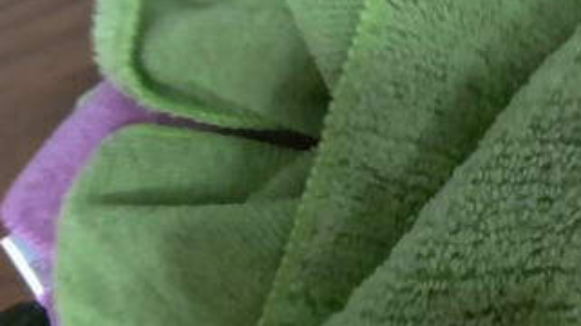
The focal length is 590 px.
Which of the surface at column 254, row 297 and the surface at column 523, row 209 is the camera farther from?
A) the surface at column 254, row 297
B) the surface at column 523, row 209
A
Which of the surface at column 176, row 223 and the surface at column 377, row 308 is the camera farther from?
A) the surface at column 176, row 223
B) the surface at column 377, row 308
A
Along the viewing direction, how far away is the surface at column 502, row 153?
A) 44.8 centimeters
B) 17.3 centimeters
C) 10.7 centimeters
D) 27.8 centimeters
C
what depth is the surface at column 350, row 234 at
A) 11.9 centimeters
B) 7.3 centimeters
C) 19.2 centimeters
A
Kindly provide the distance between the surface at column 502, row 153 and the surface at column 254, row 297.
A) 6.1 centimeters
B) 9.9 centimeters
C) 16.3 centimeters
A
Check whether the distance from the camera to the surface at column 487, row 191 exceeds 4 centimeters.
A) Yes
B) No
A
